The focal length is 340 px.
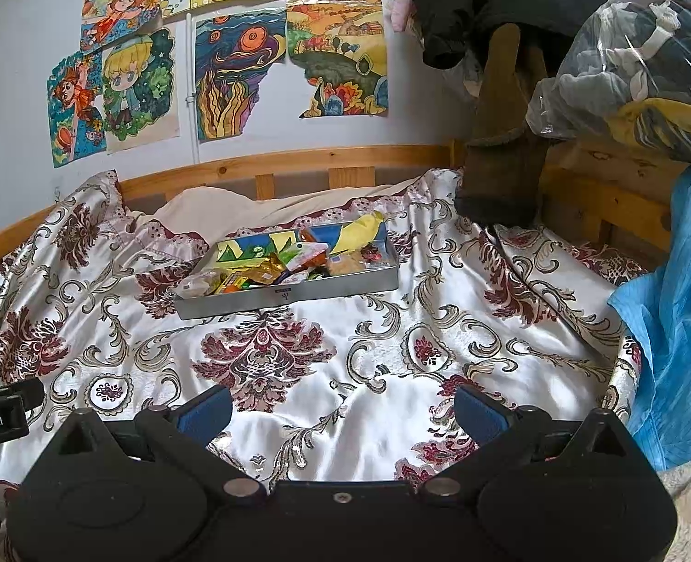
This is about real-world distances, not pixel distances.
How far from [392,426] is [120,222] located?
76.2 cm

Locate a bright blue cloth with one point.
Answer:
(670, 310)

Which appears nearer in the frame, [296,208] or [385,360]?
[385,360]

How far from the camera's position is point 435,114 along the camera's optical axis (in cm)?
86.0

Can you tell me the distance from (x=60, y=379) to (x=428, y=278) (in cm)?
52.7

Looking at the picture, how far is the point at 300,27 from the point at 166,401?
92.0cm

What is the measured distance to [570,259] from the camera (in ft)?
1.191

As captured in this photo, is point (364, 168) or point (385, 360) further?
point (364, 168)

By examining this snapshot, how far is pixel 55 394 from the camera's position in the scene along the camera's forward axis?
288 mm

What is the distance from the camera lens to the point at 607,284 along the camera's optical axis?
12.10 inches

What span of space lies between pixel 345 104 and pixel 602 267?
74.8 centimetres

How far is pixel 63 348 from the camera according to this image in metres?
0.376

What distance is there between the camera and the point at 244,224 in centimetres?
77.7

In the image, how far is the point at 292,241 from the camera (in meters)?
0.704

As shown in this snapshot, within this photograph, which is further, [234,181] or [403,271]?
[234,181]

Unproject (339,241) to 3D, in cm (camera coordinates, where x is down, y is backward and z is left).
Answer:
(-7.9, -68.6, 1.2)

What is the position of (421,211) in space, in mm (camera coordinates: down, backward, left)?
(-142, -684, -154)

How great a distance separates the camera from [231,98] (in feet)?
2.644
